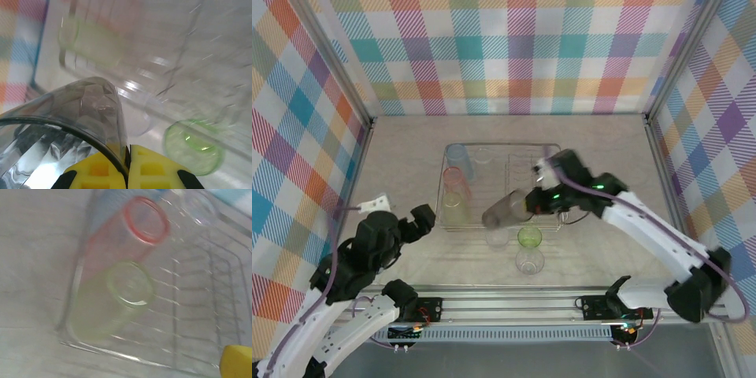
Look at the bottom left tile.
remaining gripper advance to the rack located at (83, 245)? Write numbers in words.

Thirty-two centimetres.

Find the left/right offset of the rack located at (83, 245) relative to the tips of the gripper. Write numbers in words.

Three centimetres to the left.

